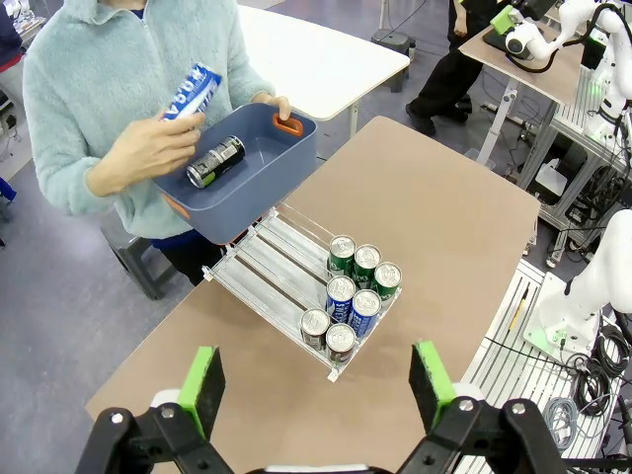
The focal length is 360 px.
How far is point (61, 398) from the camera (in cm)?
138.1
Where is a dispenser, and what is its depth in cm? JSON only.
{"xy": [272, 261], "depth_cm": 82.1}
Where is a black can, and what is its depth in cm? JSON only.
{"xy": [215, 163], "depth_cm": 64.3}
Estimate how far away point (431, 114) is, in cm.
226.1
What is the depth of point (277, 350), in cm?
71.5
